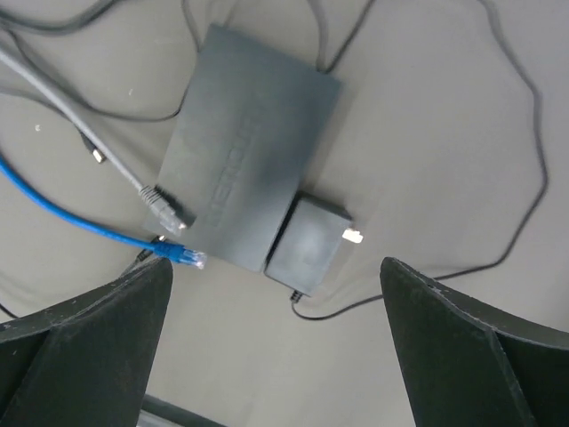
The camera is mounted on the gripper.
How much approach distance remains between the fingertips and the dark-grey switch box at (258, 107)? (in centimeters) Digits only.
13.5
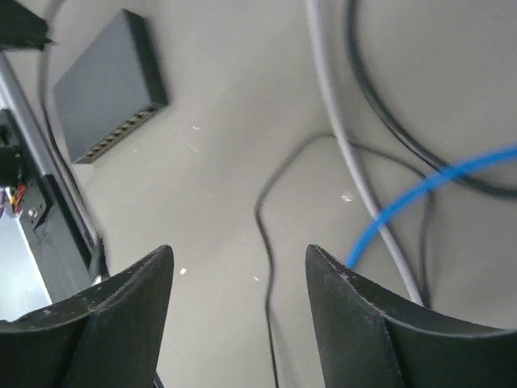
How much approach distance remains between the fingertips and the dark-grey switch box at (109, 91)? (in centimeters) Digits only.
23.3
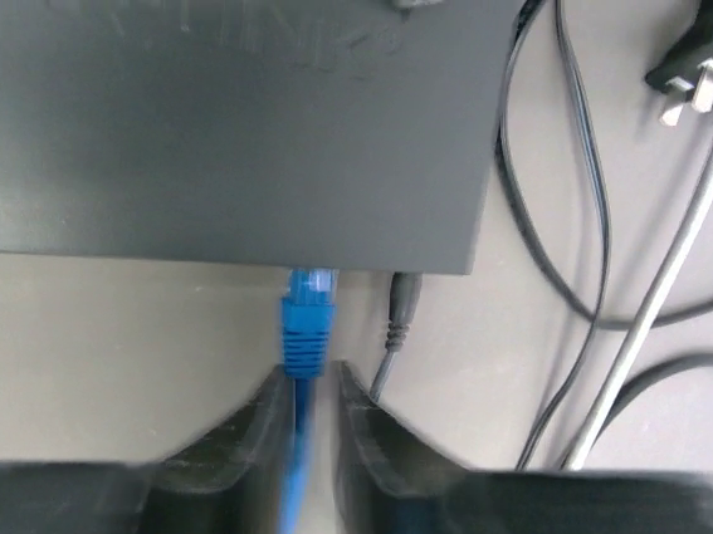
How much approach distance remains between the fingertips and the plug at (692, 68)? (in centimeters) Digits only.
9.0
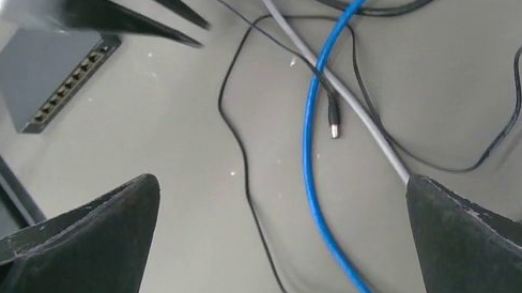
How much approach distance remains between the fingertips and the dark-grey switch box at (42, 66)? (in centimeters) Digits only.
25.4
